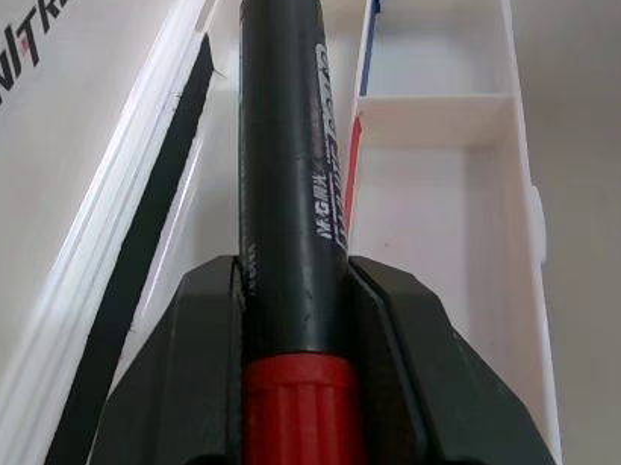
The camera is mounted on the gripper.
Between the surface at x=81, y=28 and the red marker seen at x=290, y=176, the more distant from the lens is the surface at x=81, y=28.
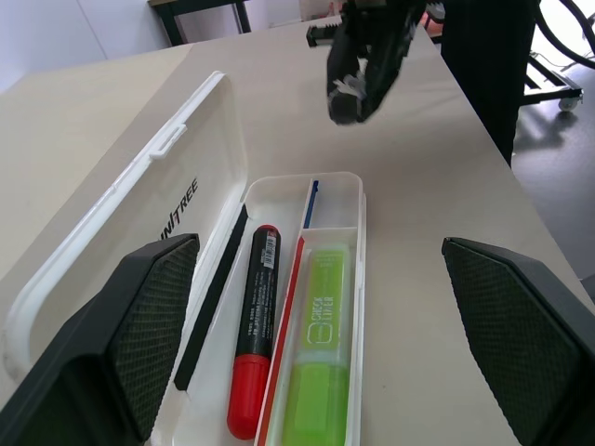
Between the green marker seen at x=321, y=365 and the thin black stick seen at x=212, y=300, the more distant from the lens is the thin black stick.
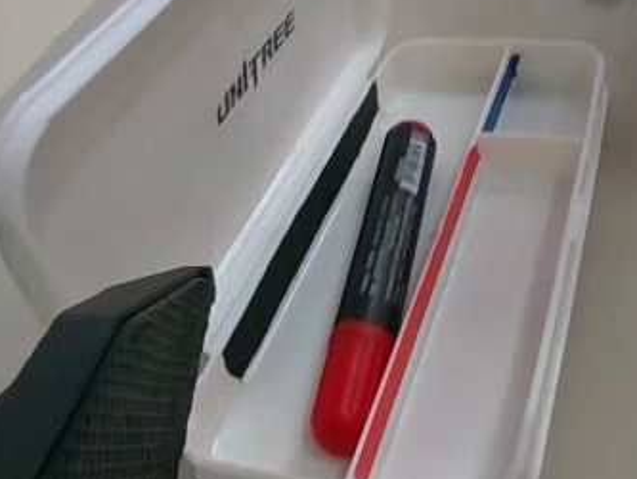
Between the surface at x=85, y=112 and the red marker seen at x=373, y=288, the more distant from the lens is the red marker seen at x=373, y=288.
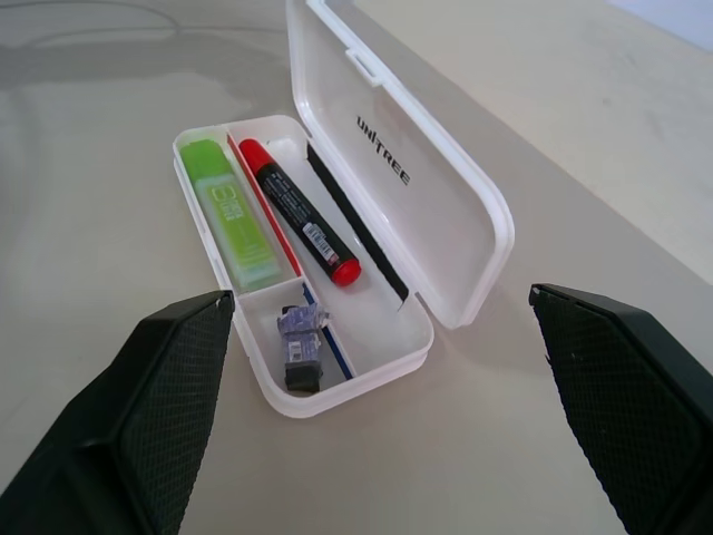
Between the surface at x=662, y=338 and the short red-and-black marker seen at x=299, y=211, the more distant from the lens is the short red-and-black marker seen at x=299, y=211.
